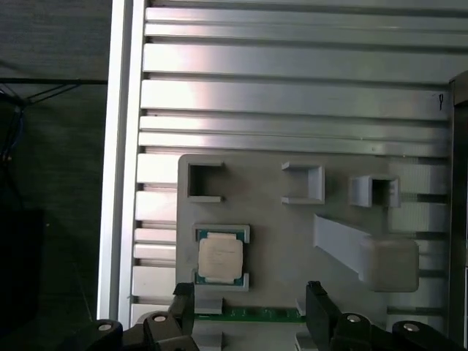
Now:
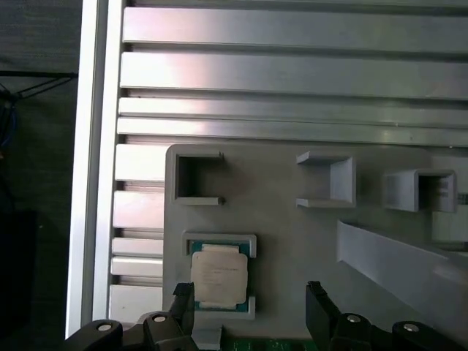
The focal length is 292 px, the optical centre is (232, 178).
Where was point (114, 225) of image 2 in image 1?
[136, 218]
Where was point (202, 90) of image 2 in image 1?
[207, 110]
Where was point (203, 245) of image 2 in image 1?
[208, 233]
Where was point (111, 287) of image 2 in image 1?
[134, 267]
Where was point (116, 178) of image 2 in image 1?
[138, 180]
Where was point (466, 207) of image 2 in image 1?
[416, 203]
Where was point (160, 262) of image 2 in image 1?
[173, 247]
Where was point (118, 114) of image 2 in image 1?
[139, 129]
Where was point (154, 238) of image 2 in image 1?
[168, 229]
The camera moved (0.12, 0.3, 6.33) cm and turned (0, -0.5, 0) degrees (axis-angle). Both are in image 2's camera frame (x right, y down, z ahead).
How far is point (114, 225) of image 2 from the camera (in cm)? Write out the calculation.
In image 1: (136, 218)
Lens distortion: small
Without the rotation = (136, 218) rotated by (0, 0.5, 0) degrees = (139, 218)
Parallax in x = 139 - 114 = 25 px
Pixels from centre = 139 - 232 = -93 px
Depth = (focal length * move right - pixels from centre * move ahead) / parallax = (292 * 0.12 - (-93) * 6.33) / 25 = (35.04 - (-588.69)) / 25 = 623.73 / 25 = 24.9 cm
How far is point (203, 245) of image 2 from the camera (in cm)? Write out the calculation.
In image 1: (208, 233)
Lens distortion: small
Without the rotation = (208, 233) rotated by (0, 0.5, 0) degrees = (211, 233)
Parallax in y = 233 - 245 = -12 px
Pixels from centre = 233 - 178 = 55 px
Depth = (focal length * move down - pixels from centre * move ahead) / parallax = (292 * 0.3 - 55 * 6.33) / (-12) = (87.6 - 348.15) / (-12) = -260.55 / (-12) = 21.7 cm
